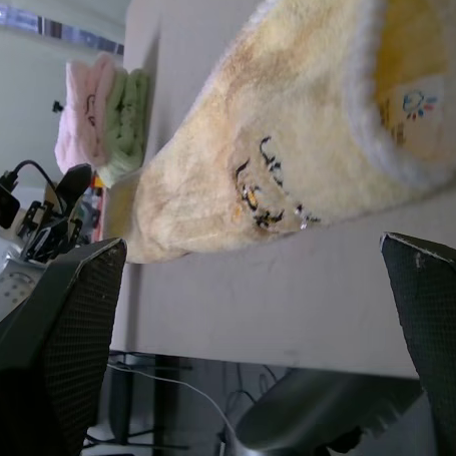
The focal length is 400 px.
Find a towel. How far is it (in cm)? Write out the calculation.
Pixel: (89, 84)
Edge pixels: (80, 163), (88, 66)
Size in the image = sqrt((88 - 80)^2 + (163 - 66)^2) = 97 px
True size: about 12.5 cm
Depth = focal length * true size / size in the image = 400 * 12.5 / 97 = 51.5 cm
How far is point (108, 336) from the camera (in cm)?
9.0
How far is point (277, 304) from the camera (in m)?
0.192
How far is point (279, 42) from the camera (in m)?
0.158
